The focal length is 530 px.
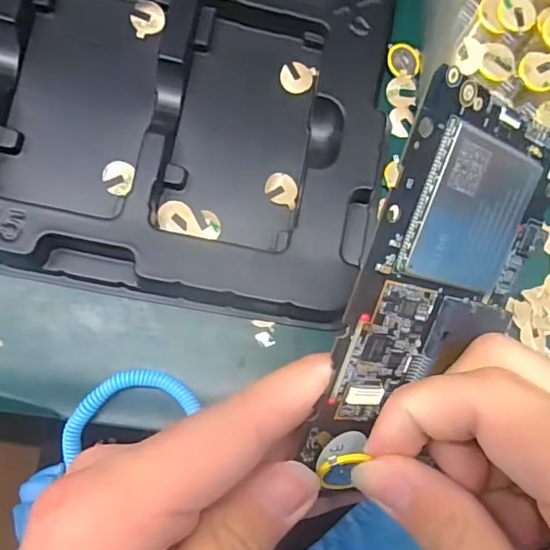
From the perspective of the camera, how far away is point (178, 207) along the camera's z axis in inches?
11.54

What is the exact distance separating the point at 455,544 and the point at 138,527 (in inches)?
3.35

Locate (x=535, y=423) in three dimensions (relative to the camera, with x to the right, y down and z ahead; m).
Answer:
(0.064, 0.037, 0.123)

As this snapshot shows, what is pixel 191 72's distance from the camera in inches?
12.26

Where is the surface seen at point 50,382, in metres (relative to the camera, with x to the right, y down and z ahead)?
(-0.112, 0.057, 0.272)

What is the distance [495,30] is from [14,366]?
29.6 cm

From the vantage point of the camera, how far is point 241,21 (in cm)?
32.0

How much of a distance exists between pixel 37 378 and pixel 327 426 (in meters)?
0.179

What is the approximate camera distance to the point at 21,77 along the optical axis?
305 mm

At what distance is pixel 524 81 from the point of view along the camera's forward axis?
0.889ft

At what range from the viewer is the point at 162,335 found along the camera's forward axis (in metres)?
0.283

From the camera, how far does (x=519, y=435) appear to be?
0.406 ft

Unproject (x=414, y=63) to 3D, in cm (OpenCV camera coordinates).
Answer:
(8.3, -11.9, 32.4)

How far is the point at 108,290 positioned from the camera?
0.934 ft

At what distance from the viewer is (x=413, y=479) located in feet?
0.473
